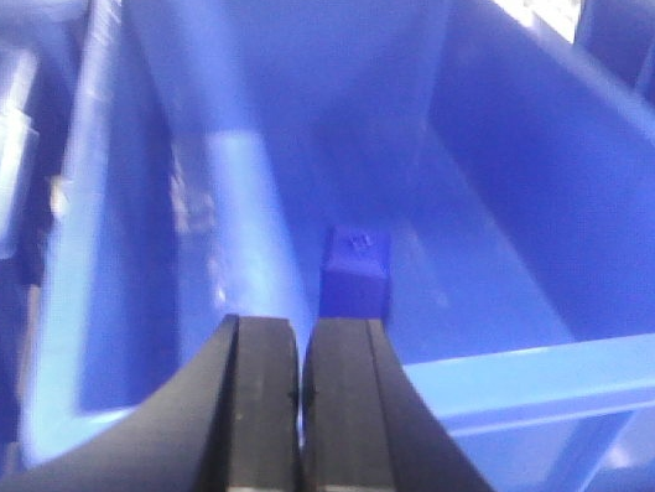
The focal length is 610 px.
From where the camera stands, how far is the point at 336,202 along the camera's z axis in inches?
22.70

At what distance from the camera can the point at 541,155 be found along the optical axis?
48.4 centimetres

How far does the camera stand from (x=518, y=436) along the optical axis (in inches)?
10.92

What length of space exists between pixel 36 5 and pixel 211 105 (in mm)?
210

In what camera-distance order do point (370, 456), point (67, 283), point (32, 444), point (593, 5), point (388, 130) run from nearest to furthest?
point (370, 456) < point (32, 444) < point (67, 283) < point (593, 5) < point (388, 130)

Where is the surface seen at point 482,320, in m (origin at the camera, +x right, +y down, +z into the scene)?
(0.116, 0.056, 0.475)

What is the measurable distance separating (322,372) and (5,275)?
25.9 cm

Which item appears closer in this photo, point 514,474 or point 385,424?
point 385,424

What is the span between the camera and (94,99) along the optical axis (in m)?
0.377

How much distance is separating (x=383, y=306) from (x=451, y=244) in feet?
0.447

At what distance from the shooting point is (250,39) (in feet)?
1.928

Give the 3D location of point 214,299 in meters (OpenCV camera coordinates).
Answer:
(-0.087, 0.041, 0.474)

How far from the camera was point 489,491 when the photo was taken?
74 mm

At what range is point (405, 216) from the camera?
565 mm

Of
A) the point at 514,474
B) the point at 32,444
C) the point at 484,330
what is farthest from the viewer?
the point at 484,330

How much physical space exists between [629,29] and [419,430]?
1.902 ft

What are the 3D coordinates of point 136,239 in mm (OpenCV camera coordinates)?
(-129, -4, 408)

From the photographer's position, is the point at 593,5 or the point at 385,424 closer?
the point at 385,424

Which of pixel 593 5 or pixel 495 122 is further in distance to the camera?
pixel 593 5

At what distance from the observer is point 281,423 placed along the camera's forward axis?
0.303ft

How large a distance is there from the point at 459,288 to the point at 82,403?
338 millimetres

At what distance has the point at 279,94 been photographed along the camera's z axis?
631mm

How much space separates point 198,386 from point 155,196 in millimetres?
461
